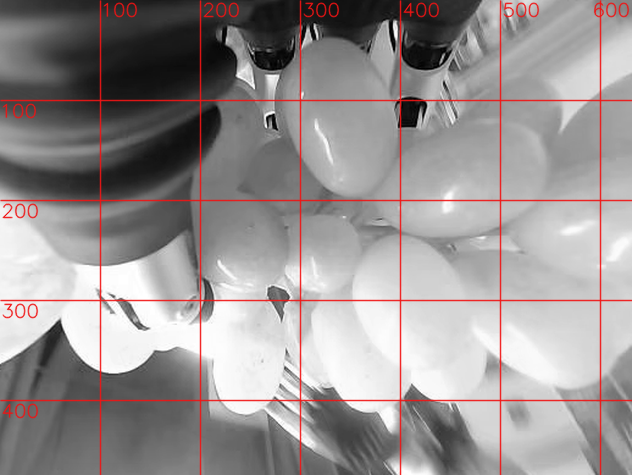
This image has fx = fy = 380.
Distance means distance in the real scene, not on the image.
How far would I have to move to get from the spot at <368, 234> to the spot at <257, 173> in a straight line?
3.5 cm
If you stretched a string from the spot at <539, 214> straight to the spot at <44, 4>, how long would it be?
9.2 cm
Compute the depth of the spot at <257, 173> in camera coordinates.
10.5 cm
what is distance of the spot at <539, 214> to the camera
8.6 cm
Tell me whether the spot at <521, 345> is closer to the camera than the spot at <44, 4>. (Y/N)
N
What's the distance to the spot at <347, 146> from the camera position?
8.9 cm
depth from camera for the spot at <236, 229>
8.9 cm
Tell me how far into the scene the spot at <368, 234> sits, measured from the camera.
10.4 cm
